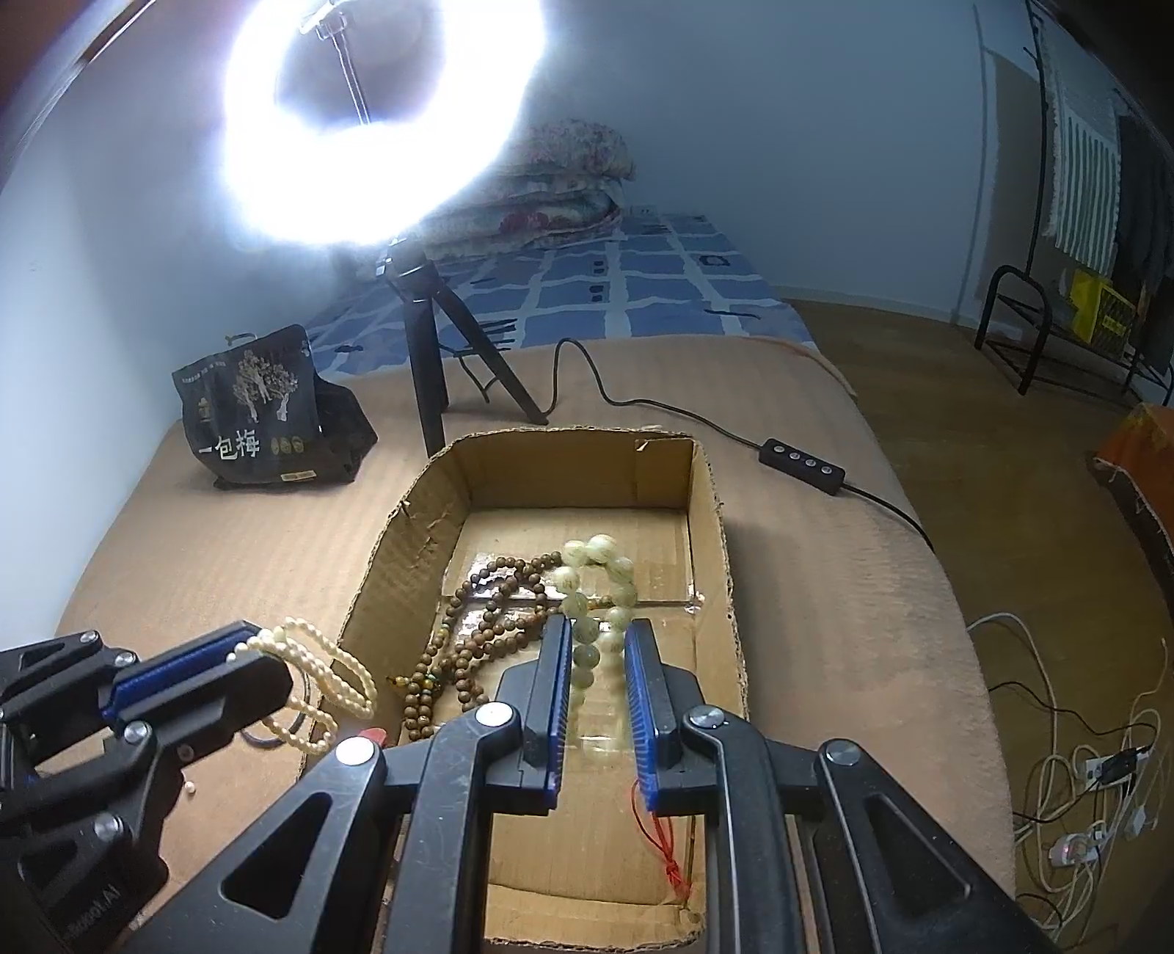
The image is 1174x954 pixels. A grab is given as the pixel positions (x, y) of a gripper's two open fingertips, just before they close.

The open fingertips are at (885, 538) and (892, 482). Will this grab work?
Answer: No

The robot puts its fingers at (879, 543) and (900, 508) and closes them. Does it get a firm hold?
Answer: No

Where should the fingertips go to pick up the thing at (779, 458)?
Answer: [[797, 500], [817, 451]]

